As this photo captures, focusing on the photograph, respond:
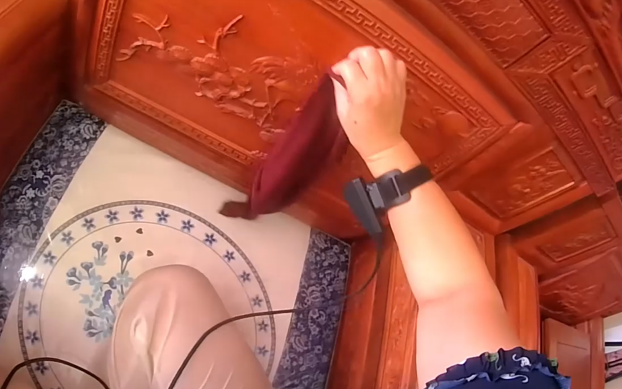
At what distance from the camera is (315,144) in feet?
1.466

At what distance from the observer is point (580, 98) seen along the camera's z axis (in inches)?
13.53

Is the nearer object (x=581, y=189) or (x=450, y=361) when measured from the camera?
(x=450, y=361)

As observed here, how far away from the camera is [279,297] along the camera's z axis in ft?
2.046

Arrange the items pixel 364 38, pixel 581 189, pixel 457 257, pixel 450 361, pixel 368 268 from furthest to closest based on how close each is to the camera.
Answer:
pixel 368 268 → pixel 581 189 → pixel 364 38 → pixel 457 257 → pixel 450 361

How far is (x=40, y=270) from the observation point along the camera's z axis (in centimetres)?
40.3

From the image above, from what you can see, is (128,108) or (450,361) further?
(128,108)

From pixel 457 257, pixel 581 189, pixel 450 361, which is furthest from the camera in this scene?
pixel 581 189

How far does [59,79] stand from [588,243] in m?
1.170

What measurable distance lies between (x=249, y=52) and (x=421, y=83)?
207mm

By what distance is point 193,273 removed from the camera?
457 millimetres

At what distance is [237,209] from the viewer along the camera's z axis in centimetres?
58.5

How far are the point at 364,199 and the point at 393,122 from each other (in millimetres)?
91

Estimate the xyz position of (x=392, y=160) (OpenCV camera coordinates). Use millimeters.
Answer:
(88, -36, 367)

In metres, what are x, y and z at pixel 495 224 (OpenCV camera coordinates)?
(0.361, 0.061, 0.615)

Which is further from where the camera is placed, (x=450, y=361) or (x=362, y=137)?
(x=362, y=137)

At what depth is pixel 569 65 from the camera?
0.313 metres

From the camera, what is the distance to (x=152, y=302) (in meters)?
0.381

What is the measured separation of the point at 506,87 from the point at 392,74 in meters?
0.156

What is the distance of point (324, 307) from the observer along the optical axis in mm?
661

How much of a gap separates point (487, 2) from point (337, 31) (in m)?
0.167

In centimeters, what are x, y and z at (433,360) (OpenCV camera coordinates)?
(11.3, 15.2, 27.9)

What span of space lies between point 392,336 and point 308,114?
385 mm
